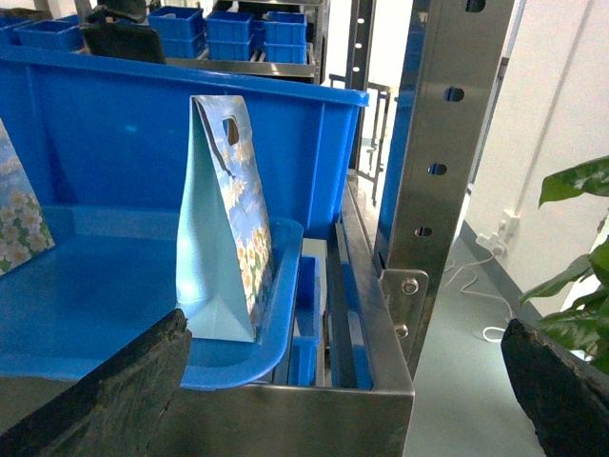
depth from camera for the surface at (x=222, y=257)
Report lengths in mm. Just the number. 242
depth from camera for the surface at (x=217, y=309)
Report lengths in mm. Just the number. 246
depth from camera for the surface at (x=571, y=52)
Report lengths in mm. Just the number. 1300
depth from camera for the surface at (x=77, y=108)
Report lengths in mm. Just the number. 386
